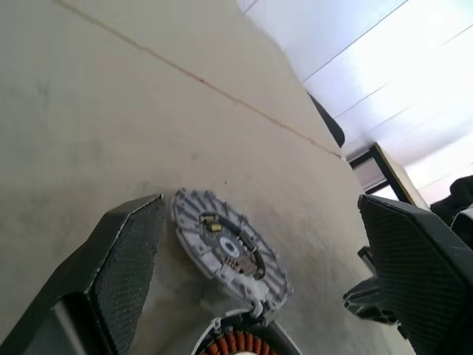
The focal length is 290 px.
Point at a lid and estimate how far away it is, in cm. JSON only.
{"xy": [217, 237], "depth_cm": 17.1}
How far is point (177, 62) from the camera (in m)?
0.279
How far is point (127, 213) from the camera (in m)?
0.076
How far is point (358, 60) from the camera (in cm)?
98.4
